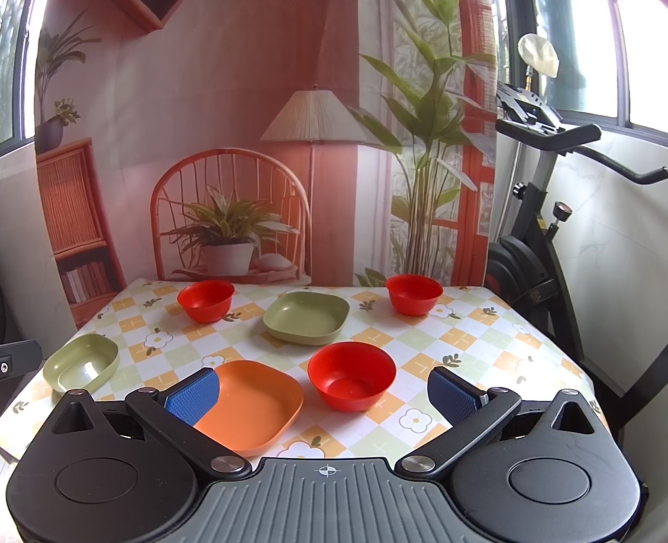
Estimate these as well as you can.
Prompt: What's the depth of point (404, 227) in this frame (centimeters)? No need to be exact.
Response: 84 cm

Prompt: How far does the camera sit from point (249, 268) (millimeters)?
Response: 845 mm

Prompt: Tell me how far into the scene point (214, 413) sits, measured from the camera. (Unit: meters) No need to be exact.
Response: 0.39 m

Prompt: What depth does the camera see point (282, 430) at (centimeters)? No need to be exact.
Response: 35 cm

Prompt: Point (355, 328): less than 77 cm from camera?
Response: yes

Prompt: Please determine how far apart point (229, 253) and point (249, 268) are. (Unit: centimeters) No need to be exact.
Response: 7 cm

